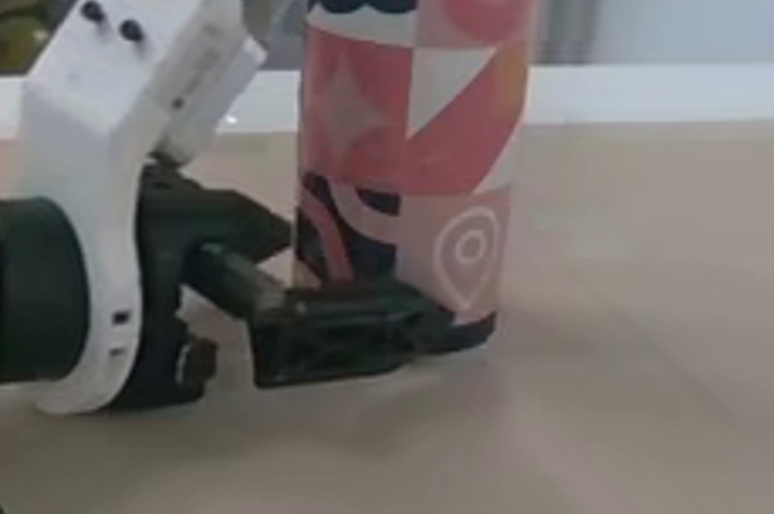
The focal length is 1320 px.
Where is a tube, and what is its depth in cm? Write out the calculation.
Position in the image: (424, 52)
Edges: (307, 62), (529, 77)
Apparent span = sqrt((529 - 307)^2 + (77 - 62)^2) = 223 px
Real span: about 6.5 cm
Depth = focal length * real span / apparent span = 1320 * 6.5 / 223 = 38.5 cm
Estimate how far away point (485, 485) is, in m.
0.343
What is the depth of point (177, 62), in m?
0.337
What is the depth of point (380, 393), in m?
0.387
